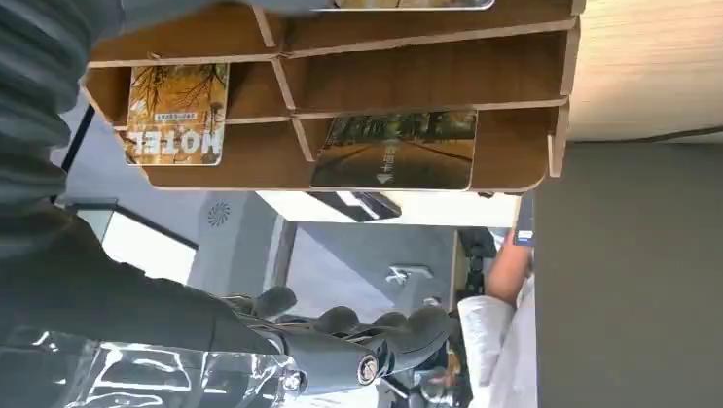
Operator: Say whether the spot at (x=442, y=131) sits closer to the lens than the spot at (x=140, y=102) does. Reply YES or NO.
Robot: YES
Operator: Guess how far the wooden rack at (x=519, y=97) is from the lens. I need it in centimetres.
Robot: 14.2
Operator: How far away from the viewer does the spot at (x=615, y=221) sit? I need it in centimetres.
Robot: 29.8
Operator: Straight-line distance, the wooden rack at (x=519, y=97) to the cards at (x=393, y=149)? I need it in centimetres.
Robot: 4.5
